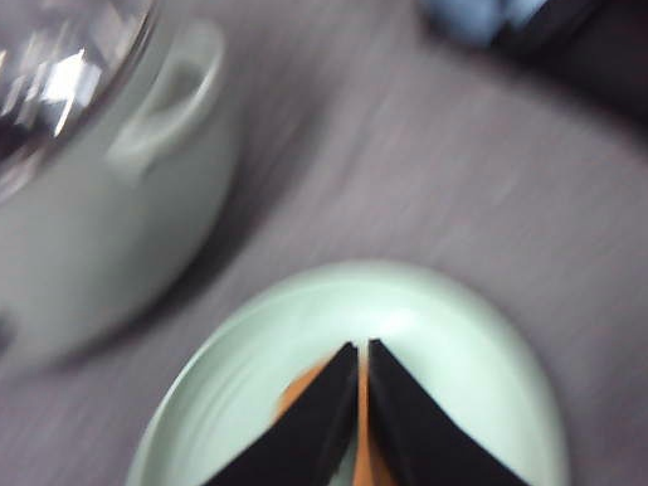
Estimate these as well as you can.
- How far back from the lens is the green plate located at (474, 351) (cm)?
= 29.1
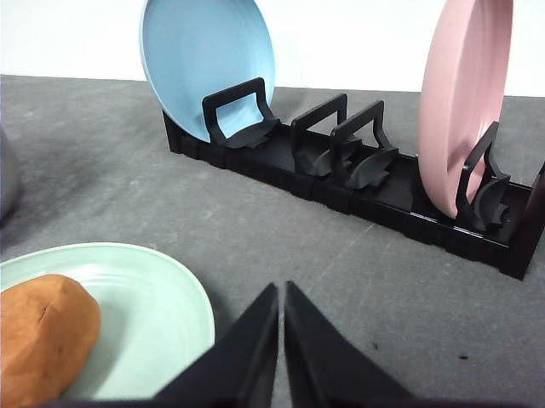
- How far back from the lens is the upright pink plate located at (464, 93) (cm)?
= 35.1
